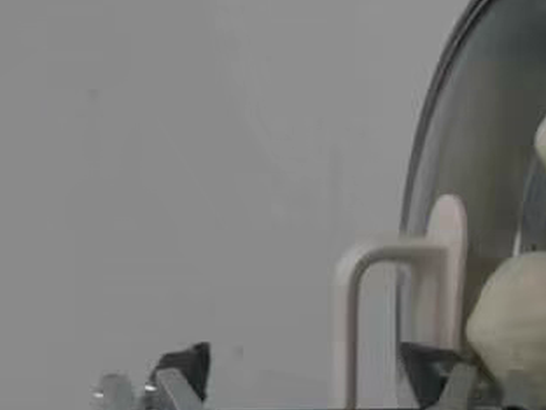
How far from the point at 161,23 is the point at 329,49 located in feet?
0.491

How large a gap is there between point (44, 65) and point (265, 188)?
22.1 centimetres

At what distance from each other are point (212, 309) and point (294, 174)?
141 millimetres

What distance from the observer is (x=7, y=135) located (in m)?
0.508

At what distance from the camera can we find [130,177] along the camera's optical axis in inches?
20.15

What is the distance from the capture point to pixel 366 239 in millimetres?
523

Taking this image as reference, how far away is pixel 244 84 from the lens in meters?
0.514

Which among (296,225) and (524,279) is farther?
(296,225)

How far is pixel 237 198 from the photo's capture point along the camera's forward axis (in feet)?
1.692

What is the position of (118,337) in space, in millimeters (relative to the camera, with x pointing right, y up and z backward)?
(-138, -118, -511)

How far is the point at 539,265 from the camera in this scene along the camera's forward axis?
0.922 feet

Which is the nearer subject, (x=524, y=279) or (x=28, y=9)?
(x=524, y=279)

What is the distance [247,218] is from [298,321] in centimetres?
10.4

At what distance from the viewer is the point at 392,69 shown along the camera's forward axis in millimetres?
520

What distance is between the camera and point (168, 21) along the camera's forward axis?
1.666 ft

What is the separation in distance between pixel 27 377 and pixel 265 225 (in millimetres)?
253

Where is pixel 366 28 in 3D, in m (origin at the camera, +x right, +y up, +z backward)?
(0.084, 0.157, -0.518)

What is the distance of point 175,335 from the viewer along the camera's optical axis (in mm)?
512

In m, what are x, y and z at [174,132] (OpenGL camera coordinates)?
(-0.087, 0.064, -0.512)

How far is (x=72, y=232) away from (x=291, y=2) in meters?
0.281

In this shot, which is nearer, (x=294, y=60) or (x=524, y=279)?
(x=524, y=279)
